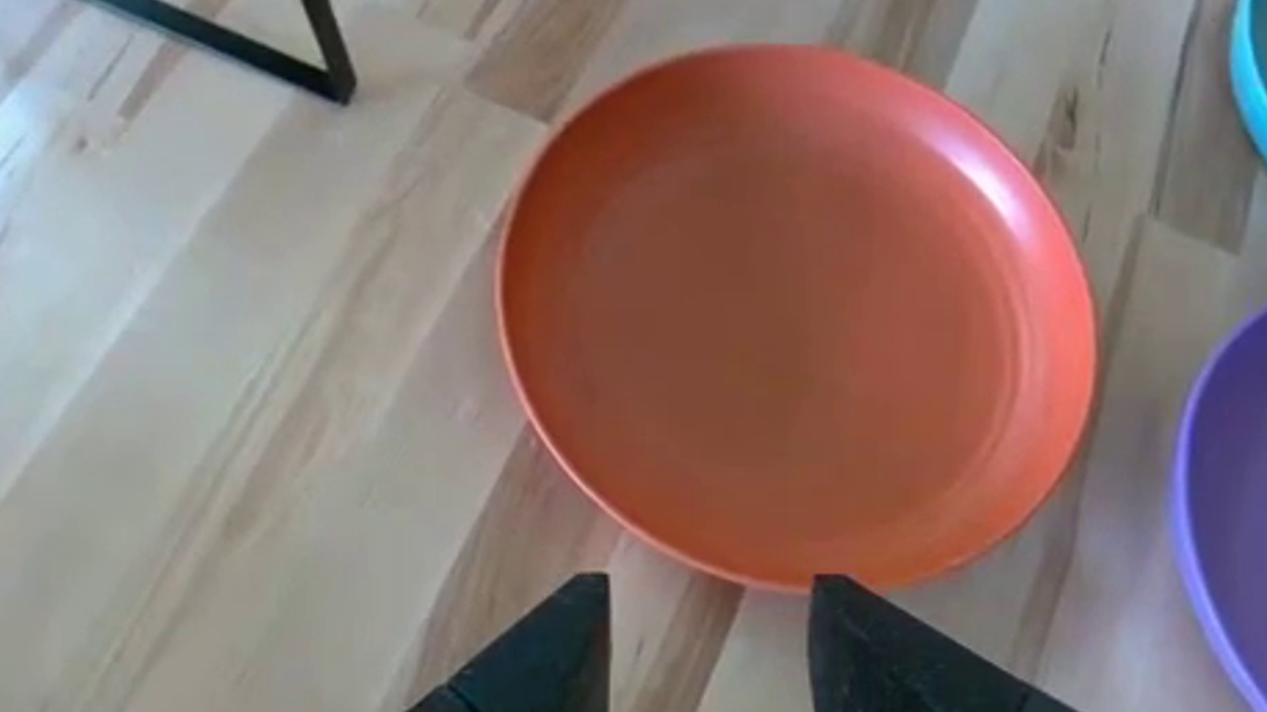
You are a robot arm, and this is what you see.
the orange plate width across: 19.7 cm.
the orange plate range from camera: 31.6 cm.
